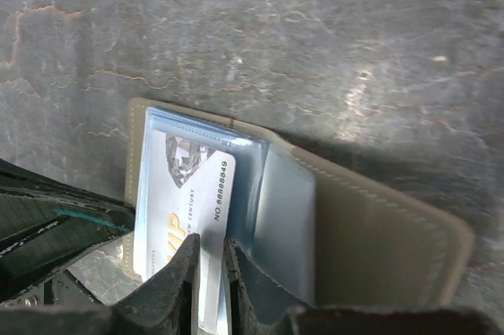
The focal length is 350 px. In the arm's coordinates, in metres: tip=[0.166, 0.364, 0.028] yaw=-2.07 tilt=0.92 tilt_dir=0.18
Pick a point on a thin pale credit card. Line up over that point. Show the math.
Thin pale credit card: pixel (190, 180)
Going straight down, the gripper lands at: (213, 241)
Error right in the image: about -0.012 m
Error up in the image: about 0.026 m
Image right, in the arm's axes = (cos(yaw), sin(yaw)) = (cos(-2.07), sin(-2.07)) = (-0.479, -0.878)
Image up, in the arm's axes = (-sin(yaw), cos(yaw)) = (0.878, -0.479)
Move = error right * image right + error up * image up = -0.012 * (-0.479, -0.878) + 0.026 * (0.878, -0.479) = (0.029, -0.002) m
Goal = tip + move = (0.166, 0.364) + (0.029, -0.002) = (0.195, 0.362) m
Distance to move = sqrt(0.029^2 + (-0.002)^2) = 0.029 m
Lined up before moving (within 0.02 m)? 0.029 >= 0.02, so no
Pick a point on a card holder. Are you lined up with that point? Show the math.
Card holder: pixel (389, 249)
Going straight down, the gripper lands at: (213, 241)
Error right in the image: about 0.067 m
Error up in the image: about 0.008 m, ignoring height (the point only appears below the landing spot because of the viewpoint)
Image right, in the arm's axes = (cos(yaw), sin(yaw)) = (cos(-2.07), sin(-2.07)) = (-0.479, -0.878)
Image up, in the arm's axes = (-sin(yaw), cos(yaw)) = (0.878, -0.479)
Move = error right * image right + error up * image up = 0.067 * (-0.479, -0.878) + 0.008 * (0.878, -0.479) = (-0.025, -0.063) m
Goal = tip + move = (0.166, 0.364) + (-0.025, -0.063) = (0.141, 0.301) m
Distance to move = sqrt((-0.025)^2 + (-0.063)^2) = 0.068 m
Lined up (within 0.02 m)? 0.068 >= 0.02, so no
